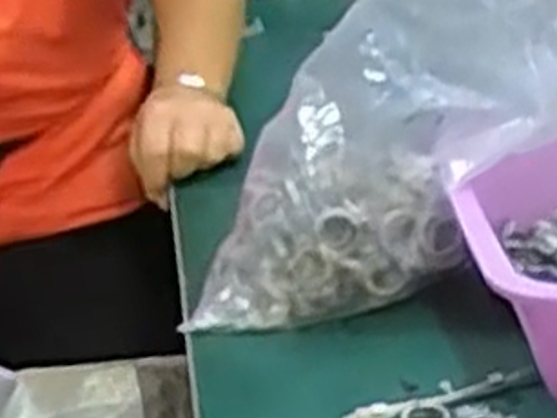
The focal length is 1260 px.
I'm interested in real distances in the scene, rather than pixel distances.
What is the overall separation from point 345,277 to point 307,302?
0.084 ft

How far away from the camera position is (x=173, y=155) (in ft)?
2.915

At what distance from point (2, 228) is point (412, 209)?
558mm

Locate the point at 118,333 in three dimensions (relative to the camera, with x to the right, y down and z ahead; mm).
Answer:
(-140, 109, 1103)

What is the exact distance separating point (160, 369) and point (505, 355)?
385 mm

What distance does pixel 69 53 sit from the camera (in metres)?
1.106

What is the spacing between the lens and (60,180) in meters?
1.128

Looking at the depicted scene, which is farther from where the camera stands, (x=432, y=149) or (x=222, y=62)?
(x=222, y=62)

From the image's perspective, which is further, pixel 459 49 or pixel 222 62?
pixel 222 62

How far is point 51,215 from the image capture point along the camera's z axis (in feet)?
3.726

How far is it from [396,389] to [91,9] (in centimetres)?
64.4

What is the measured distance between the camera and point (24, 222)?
112.8cm

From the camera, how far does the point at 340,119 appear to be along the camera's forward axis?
0.701 metres

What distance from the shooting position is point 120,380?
93.8 centimetres

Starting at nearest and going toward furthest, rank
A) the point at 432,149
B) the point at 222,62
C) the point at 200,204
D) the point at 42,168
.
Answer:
1. the point at 432,149
2. the point at 200,204
3. the point at 42,168
4. the point at 222,62

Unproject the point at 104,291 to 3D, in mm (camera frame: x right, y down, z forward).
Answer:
(-159, 75, 1151)

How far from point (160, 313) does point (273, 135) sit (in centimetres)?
40.5

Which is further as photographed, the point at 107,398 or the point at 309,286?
the point at 107,398

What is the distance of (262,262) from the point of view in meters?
0.690

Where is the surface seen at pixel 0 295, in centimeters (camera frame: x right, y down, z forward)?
(-25.2, 7.8, 114.5)

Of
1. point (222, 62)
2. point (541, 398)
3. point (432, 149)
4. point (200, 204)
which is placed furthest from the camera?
point (222, 62)

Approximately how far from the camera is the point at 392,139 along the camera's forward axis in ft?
2.263

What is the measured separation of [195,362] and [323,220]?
0.340 feet
